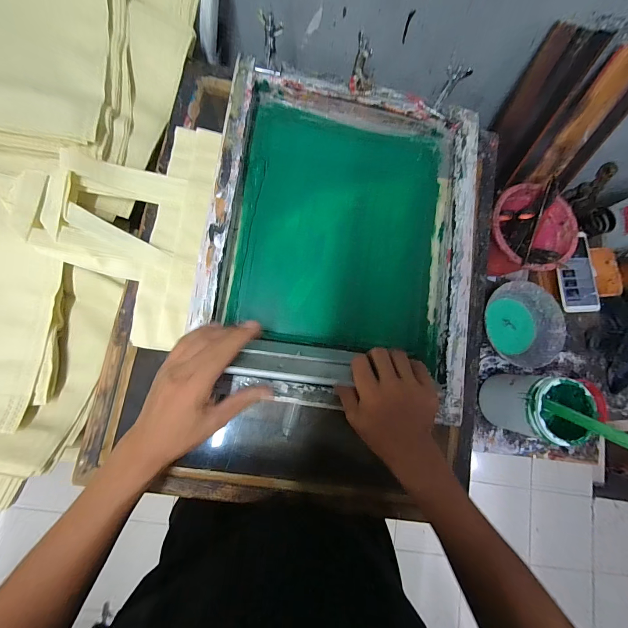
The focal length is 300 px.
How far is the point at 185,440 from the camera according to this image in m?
0.287

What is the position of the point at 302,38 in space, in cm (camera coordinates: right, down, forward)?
(-1.9, -46.1, 50.9)

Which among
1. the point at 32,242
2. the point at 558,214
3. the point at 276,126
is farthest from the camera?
the point at 558,214

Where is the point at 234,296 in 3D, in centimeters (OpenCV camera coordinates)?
(-10.6, -2.4, 40.5)

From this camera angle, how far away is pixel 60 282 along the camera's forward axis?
38.3 cm

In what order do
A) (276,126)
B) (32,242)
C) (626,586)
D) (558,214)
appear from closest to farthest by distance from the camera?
(32,242) → (276,126) → (558,214) → (626,586)

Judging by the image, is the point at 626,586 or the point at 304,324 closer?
the point at 304,324

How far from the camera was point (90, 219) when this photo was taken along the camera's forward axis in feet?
1.224

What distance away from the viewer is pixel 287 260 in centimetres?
42.3

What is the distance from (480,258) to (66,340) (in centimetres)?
60.1

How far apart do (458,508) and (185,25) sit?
0.713 meters

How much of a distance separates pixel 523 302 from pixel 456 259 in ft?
0.941

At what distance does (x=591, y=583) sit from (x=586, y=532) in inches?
7.14

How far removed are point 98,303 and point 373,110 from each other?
475mm

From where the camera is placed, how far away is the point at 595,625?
48.06 inches

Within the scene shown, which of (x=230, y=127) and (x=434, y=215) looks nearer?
(x=230, y=127)

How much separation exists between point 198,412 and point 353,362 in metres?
0.159

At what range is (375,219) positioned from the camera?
0.443 m

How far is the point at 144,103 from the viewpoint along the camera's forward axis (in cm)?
44.2

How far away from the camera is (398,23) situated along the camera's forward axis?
1.536 feet

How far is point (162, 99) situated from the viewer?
0.448 meters

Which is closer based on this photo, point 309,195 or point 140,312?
point 140,312

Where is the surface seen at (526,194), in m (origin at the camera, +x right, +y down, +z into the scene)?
(0.371, -0.209, 0.533)
